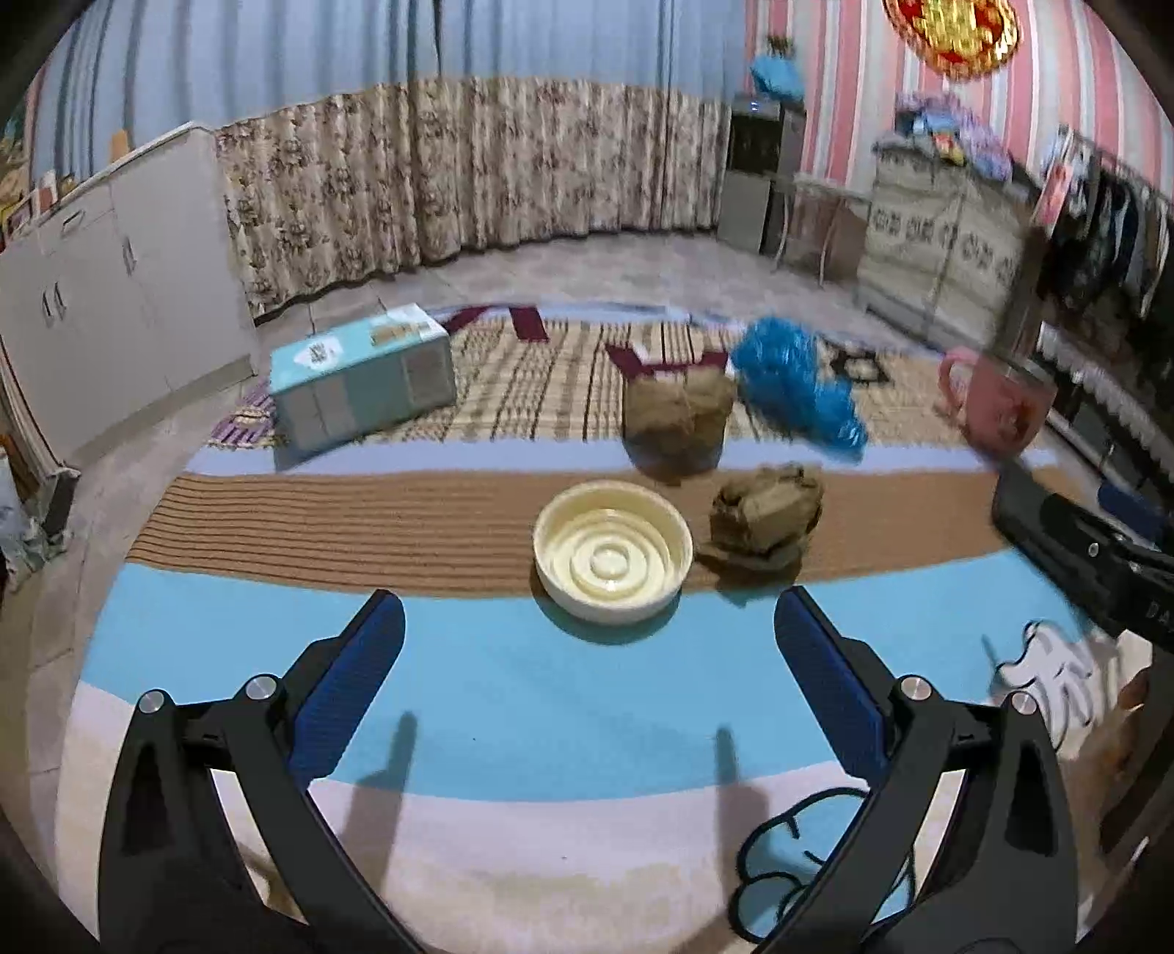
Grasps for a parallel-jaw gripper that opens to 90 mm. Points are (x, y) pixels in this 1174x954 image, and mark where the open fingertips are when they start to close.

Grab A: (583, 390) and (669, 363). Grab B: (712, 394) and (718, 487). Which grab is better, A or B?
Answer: B

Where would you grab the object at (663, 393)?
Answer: [[604, 412], [745, 434]]

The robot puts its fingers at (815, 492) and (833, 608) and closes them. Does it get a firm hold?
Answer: No

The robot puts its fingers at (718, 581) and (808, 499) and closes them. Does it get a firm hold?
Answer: Yes

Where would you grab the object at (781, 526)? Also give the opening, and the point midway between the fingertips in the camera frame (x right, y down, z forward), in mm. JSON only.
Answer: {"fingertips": [[699, 524], [824, 536]], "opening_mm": 58, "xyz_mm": [76, 27, 181]}

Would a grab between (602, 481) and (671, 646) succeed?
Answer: Yes

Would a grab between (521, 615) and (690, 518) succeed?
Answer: Yes

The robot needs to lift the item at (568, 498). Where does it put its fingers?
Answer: [[515, 611], [688, 514]]

